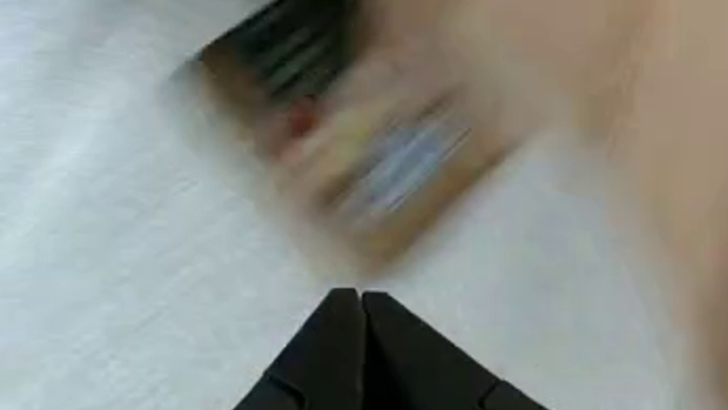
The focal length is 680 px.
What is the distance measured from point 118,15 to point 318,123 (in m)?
0.071

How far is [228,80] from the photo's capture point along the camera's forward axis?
0.656ft

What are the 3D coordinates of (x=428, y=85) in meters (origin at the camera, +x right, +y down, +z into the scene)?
(0.018, -0.035, 0.203)

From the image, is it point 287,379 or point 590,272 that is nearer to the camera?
point 287,379

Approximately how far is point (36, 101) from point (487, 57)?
0.444 feet

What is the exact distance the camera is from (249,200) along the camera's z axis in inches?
7.57

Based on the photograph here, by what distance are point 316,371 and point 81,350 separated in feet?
0.428

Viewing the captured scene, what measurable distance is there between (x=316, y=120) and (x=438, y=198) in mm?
42

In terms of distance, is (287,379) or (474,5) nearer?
(287,379)

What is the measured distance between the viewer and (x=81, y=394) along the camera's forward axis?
17.9 cm

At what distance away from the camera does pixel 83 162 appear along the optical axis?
19.3 centimetres

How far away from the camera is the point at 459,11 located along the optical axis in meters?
0.211

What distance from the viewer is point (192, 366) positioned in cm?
18.3

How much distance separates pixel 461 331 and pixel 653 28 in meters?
0.110

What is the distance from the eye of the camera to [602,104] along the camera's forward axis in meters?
0.207

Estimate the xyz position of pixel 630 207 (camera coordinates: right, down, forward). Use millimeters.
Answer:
(75, 1, 200)

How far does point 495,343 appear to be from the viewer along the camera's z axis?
0.188 metres

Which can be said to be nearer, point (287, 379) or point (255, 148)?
point (287, 379)

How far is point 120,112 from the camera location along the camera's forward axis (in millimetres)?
197

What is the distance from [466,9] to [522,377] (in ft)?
0.359

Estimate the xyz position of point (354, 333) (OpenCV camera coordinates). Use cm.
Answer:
(-0.1, 1.7, 8.8)
